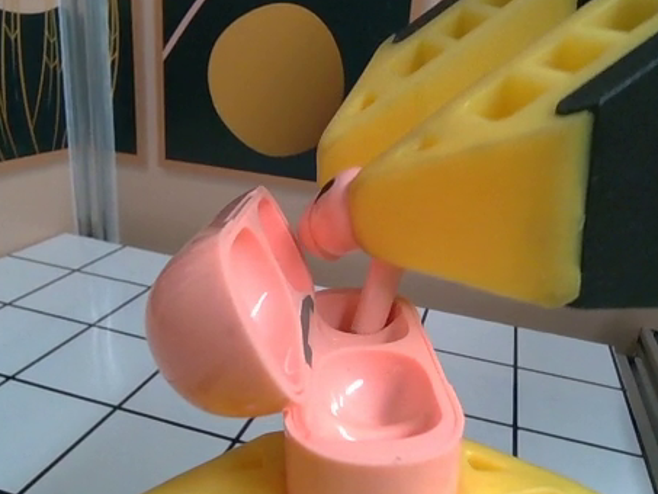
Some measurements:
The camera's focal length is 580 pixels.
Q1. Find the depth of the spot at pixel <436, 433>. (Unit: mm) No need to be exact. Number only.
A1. 64

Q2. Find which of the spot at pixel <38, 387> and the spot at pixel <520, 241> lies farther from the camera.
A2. spot at pixel <38, 387>

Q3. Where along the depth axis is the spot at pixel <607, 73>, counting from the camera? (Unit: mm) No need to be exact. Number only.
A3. 79

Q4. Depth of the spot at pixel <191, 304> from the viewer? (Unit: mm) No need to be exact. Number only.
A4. 62

